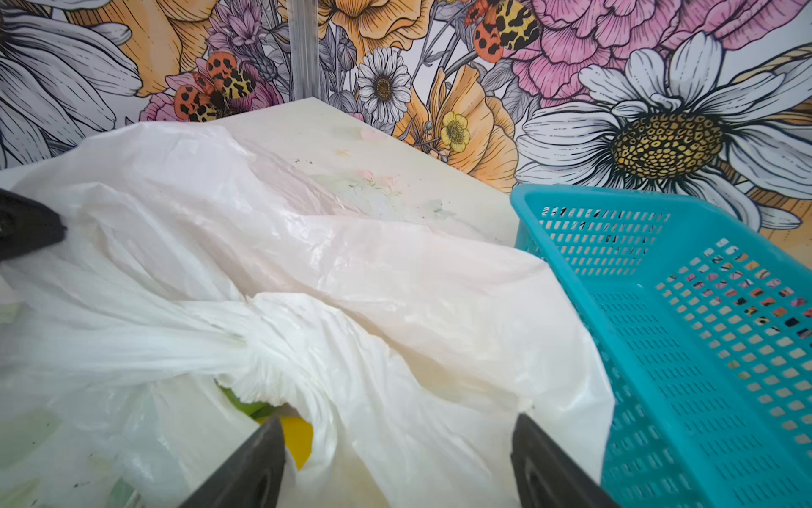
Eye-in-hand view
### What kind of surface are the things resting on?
A pale tabletop

### Looking at the wrist feed, should the fingers be moved up or down to point at the point at x=294, y=433?
From the wrist cam's viewpoint, getting the tool on the point at x=294, y=433 means going down.

### Is the gripper going to be short of the point at x=294, y=433 even after moving 48 mm in the direction it points?
no

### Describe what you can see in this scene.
A crumpled, twisted white plastic bag lies on a pale table, with something yellow and green partly showing beneath it. A teal plastic basket with holes in its sides stands to the right. Behind the table is a wall covered in large, colourful flowers and ladybirds.

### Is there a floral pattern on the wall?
Yes, the wall is covered with large drawn flowers.

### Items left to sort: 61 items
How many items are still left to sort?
61 items

